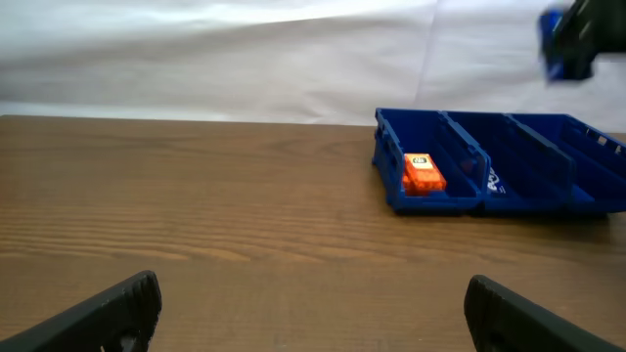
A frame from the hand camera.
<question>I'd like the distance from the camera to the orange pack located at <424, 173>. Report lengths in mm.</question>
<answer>About 384mm.</answer>
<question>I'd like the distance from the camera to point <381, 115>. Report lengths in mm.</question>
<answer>About 428mm.</answer>
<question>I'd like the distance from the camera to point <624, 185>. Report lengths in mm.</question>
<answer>About 374mm.</answer>
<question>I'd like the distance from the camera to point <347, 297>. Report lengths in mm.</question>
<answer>About 283mm.</answer>
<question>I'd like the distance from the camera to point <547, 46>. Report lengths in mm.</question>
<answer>About 315mm.</answer>
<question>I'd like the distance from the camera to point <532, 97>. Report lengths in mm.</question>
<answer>About 565mm.</answer>
